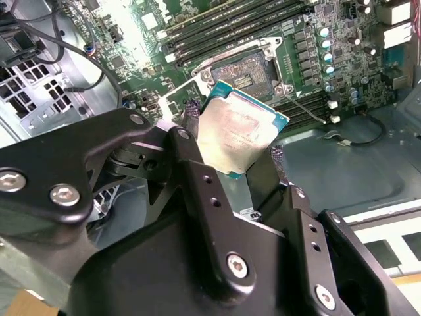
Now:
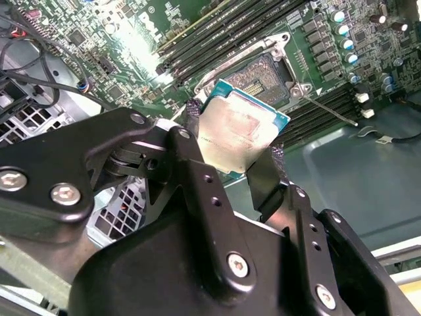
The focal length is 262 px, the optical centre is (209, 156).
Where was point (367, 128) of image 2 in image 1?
[332, 132]
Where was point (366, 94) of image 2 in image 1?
[336, 102]
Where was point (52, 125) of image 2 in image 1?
[49, 82]
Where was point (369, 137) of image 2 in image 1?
[333, 139]
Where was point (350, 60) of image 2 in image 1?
[327, 71]
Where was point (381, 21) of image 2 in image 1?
[356, 43]
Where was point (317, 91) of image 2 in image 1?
[297, 93]
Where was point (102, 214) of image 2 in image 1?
hidden
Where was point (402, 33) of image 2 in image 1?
[371, 57]
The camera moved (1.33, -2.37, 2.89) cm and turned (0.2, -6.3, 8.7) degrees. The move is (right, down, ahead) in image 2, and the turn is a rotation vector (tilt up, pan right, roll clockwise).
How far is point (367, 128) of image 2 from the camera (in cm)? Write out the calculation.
Same point in image 1: (332, 132)
Lens distortion: small
Without the rotation = (332, 132) rotated by (-0.2, 6.3, -8.7) degrees = (364, 110)
Parallax in y = 110 - 128 = -18 px
Pixels from centre = 110 - 156 = -46 px
Depth = (focal length · move down - pixels from centre · move ahead) / parallax = (262 · (-2.37) - (-46) · 2.89) / (-18) = (-620.94 - (-132.94)) / (-18) = -488 / (-18) = 27.1 cm
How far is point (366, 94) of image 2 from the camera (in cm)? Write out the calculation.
Same point in image 1: (336, 102)
Lens distortion: small
Without the rotation = (336, 102) rotated by (-0.2, 6.3, -8.7) degrees = (363, 78)
Parallax in y = 78 - 94 = -16 px
Pixels from centre = 78 - 156 = -78 px
Depth = (focal length · move down - pixels from centre · move ahead) / parallax = (262 · (-2.37) - (-78) · 2.89) / (-16) = (-620.94 - (-225.42)) / (-16) = -395.52 / (-16) = 24.7 cm
